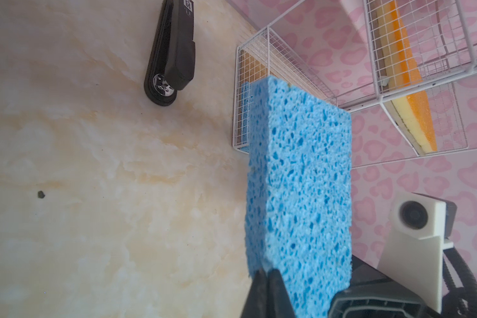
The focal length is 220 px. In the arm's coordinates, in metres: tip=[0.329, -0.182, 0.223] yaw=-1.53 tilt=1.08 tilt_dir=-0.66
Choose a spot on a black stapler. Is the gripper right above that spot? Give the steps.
Black stapler: pixel (171, 50)
Where the gripper would land: (105, 249)
Error right in the image ~ 0.018 m
Error up in the image ~ 0.217 m
Image right, in the arm's axes = (cos(yaw), sin(yaw)) = (cos(-1.53), sin(-1.53)) = (0.041, -0.999)
Image up, in the arm's axes = (-sin(yaw), cos(yaw)) = (0.999, 0.041)
Move = error right * image right + error up * image up = 0.018 * (0.041, -0.999) + 0.217 * (0.999, 0.041) = (0.218, -0.009) m
Target = tip + move = (0.329, -0.182) + (0.218, -0.009) = (0.547, -0.191) m
Distance to move = sqrt(0.218**2 + (-0.009)**2) = 0.218 m
Lined up (within 0.02 m)? 0.218 >= 0.02, so no
